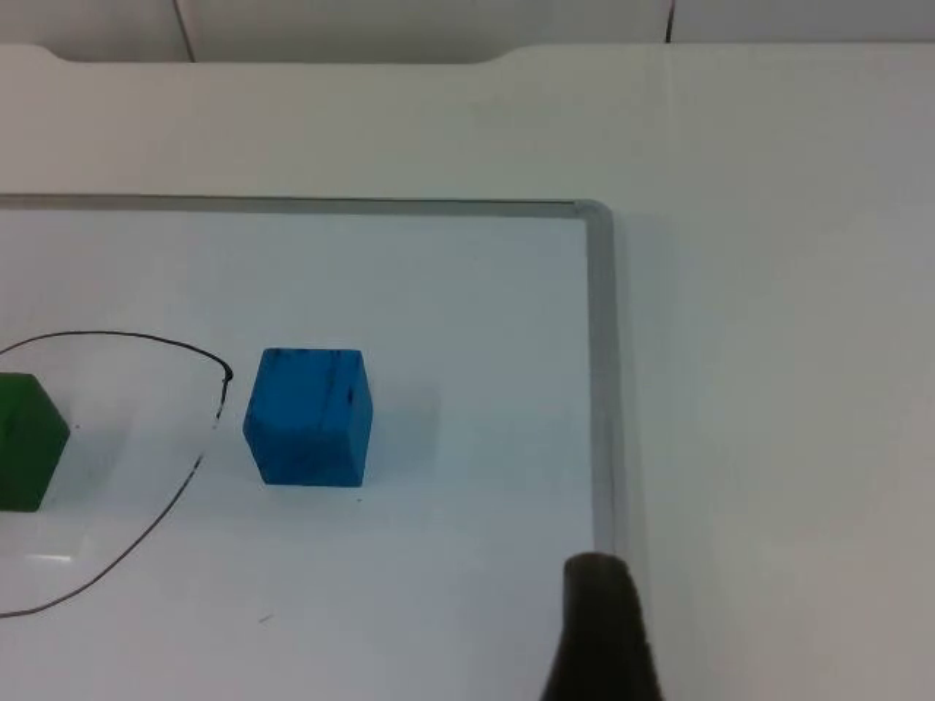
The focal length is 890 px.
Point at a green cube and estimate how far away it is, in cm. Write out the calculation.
Pixel: (34, 430)
Edge pixels: (35, 378), (35, 510)
Apparent span = 510 - 378 = 132 px
Physical span ≈ 6.6 cm
Depth = focal length · physical span / apparent span = 890 · 6.6 / 132 = 44.5 cm
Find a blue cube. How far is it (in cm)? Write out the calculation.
Pixel: (310, 412)
Edge pixels: (305, 483), (310, 349)
Apparent span = √((310 - 305)² + (483 - 349)²) = 134 px
Physical span ≈ 6.7 cm
Depth = focal length · physical span / apparent span = 890 · 6.7 / 134 = 44.5 cm
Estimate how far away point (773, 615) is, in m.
0.396
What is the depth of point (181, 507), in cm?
44.4
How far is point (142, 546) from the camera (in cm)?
43.1
